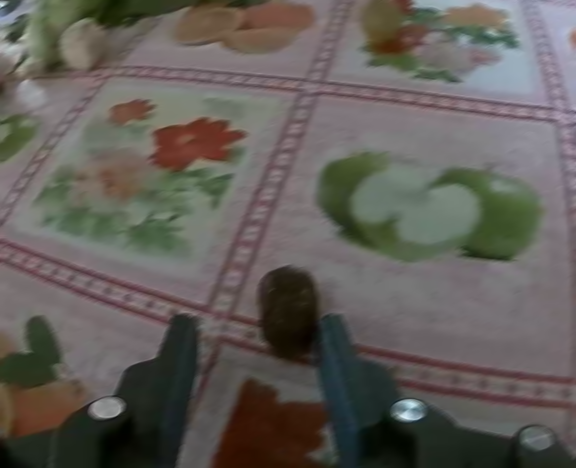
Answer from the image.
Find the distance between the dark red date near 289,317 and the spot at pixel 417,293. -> 44 mm
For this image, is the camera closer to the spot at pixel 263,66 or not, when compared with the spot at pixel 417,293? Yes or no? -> no
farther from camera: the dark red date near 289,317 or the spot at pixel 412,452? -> the dark red date near 289,317
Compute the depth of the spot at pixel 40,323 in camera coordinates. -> 144 mm
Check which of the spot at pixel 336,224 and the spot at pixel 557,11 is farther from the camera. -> the spot at pixel 557,11
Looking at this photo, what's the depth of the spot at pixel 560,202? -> 145 mm
